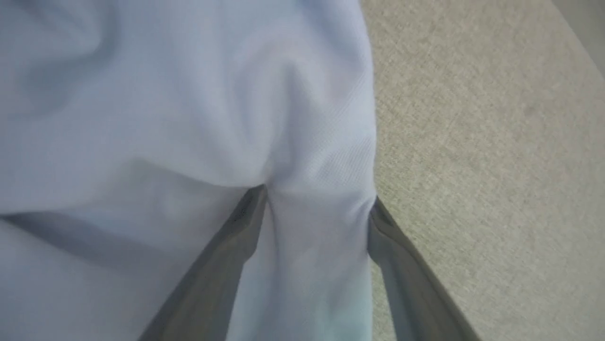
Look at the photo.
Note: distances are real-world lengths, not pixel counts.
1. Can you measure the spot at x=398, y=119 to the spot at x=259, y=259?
8 cm
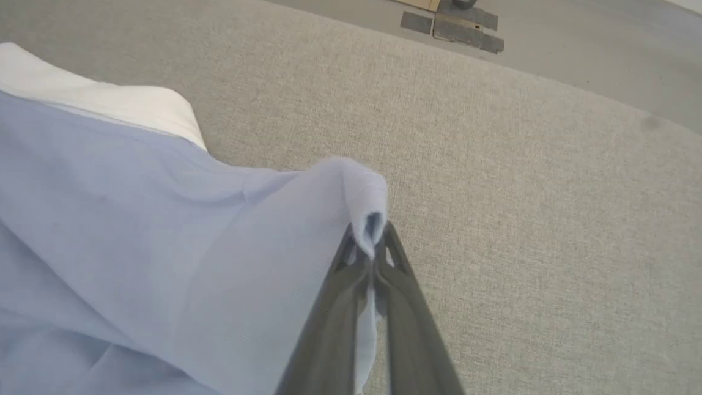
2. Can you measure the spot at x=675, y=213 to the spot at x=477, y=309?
19 cm
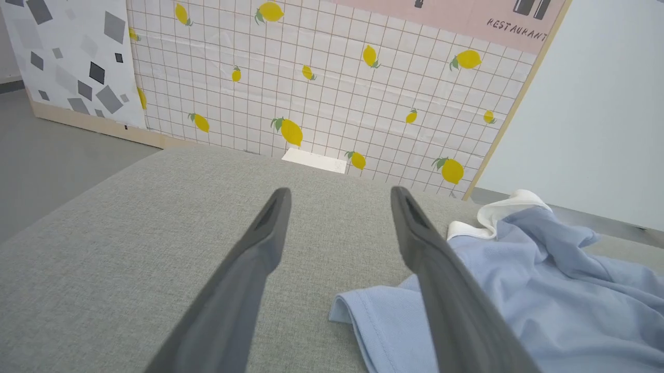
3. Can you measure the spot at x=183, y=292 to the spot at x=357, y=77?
74 cm
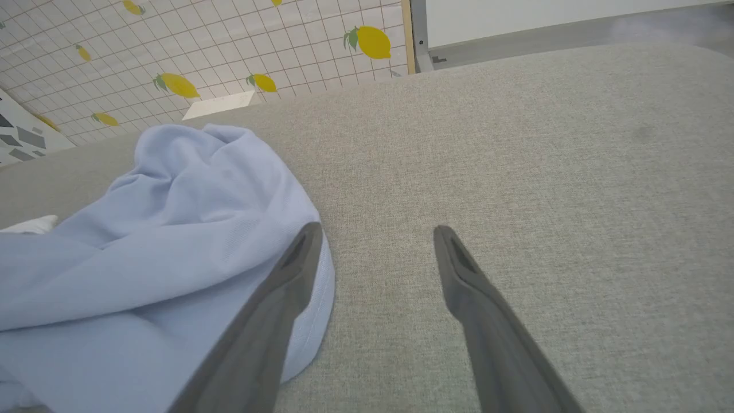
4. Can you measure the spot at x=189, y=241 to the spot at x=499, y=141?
22 cm
